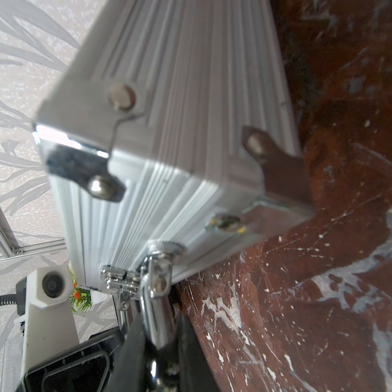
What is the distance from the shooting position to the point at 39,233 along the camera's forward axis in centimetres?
76.6

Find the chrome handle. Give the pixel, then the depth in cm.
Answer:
(156, 291), 7.6 cm

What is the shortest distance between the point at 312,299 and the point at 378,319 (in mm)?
34

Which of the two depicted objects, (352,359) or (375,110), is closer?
(375,110)

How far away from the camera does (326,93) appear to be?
0.139 metres

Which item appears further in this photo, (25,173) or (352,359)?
(25,173)

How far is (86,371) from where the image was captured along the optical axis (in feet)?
0.470

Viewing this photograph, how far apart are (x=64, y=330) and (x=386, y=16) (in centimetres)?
28.4

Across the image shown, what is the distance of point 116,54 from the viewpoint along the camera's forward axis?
0.201 ft

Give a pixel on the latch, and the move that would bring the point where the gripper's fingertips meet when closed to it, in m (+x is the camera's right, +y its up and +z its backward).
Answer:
(116, 276), offset (-0.025, 0.012, -0.014)

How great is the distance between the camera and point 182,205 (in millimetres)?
63

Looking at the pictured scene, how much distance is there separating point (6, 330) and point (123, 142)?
0.977 metres

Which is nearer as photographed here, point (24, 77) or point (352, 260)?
point (352, 260)

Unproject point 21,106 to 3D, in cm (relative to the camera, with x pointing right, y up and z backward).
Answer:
(-38.4, 18.4, -42.9)

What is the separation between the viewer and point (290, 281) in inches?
6.84

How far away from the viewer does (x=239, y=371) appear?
9.40 inches

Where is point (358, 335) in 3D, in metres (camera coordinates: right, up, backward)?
(0.089, -0.074, -0.141)

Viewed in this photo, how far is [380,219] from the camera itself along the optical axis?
126mm

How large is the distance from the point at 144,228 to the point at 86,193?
2.3 centimetres
